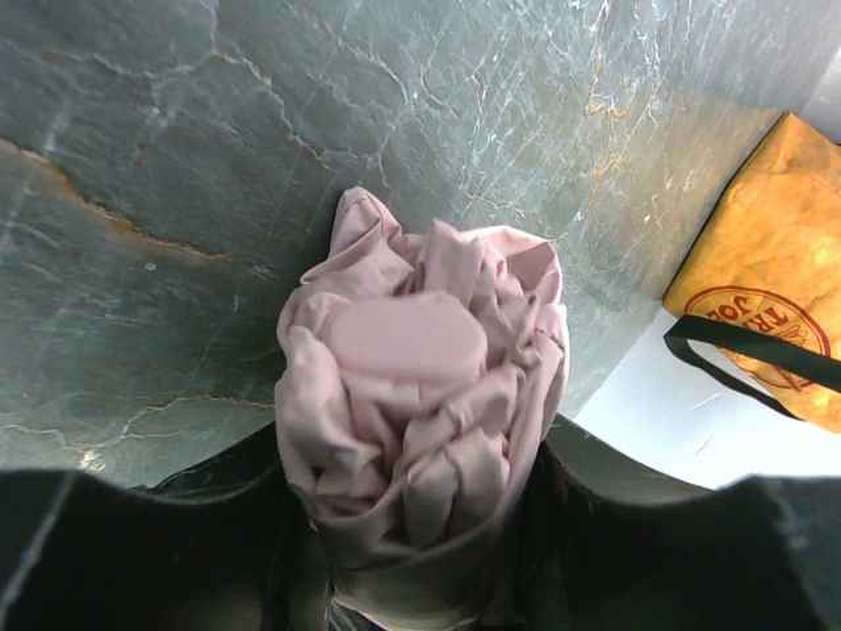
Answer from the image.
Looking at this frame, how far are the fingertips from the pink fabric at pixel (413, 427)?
7.3 centimetres

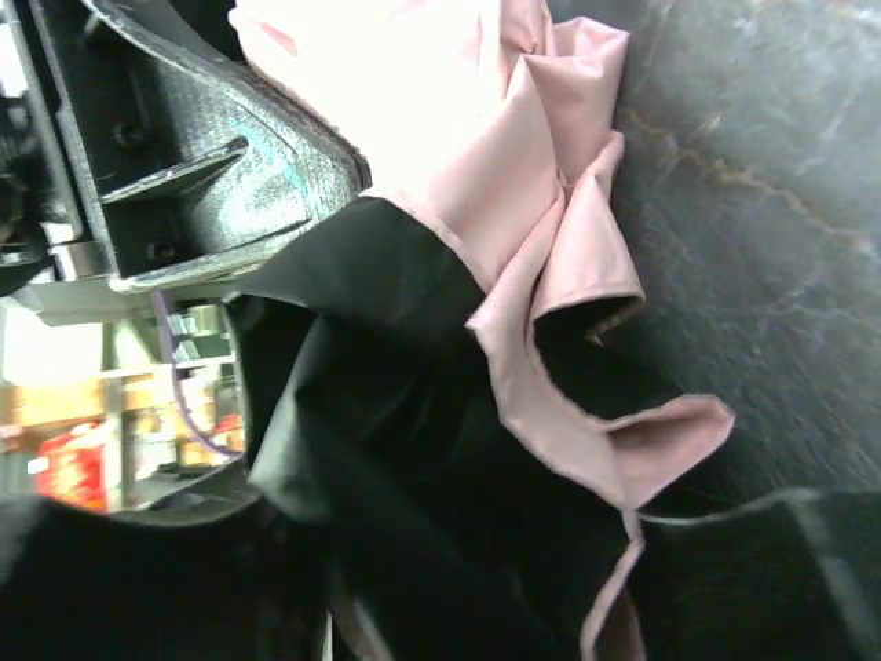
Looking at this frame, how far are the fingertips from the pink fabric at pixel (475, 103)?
8.3 centimetres

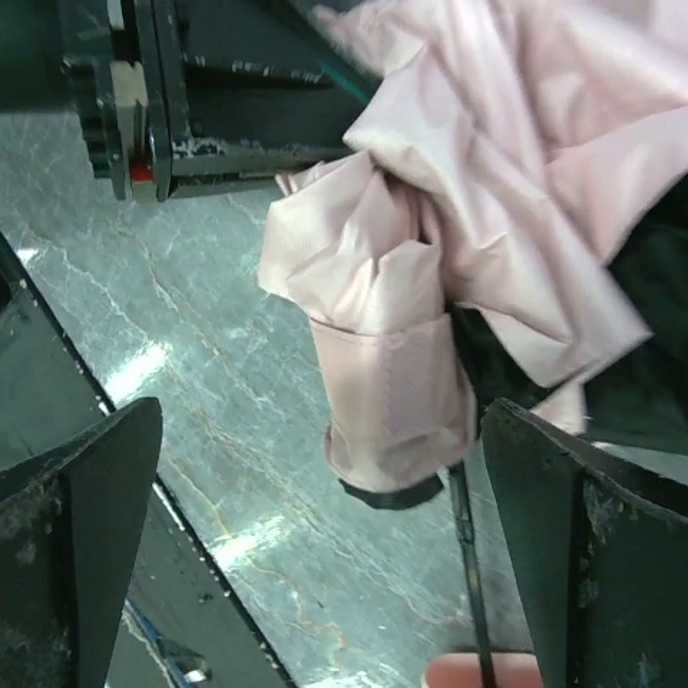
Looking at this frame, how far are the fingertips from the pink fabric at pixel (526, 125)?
9.5 centimetres

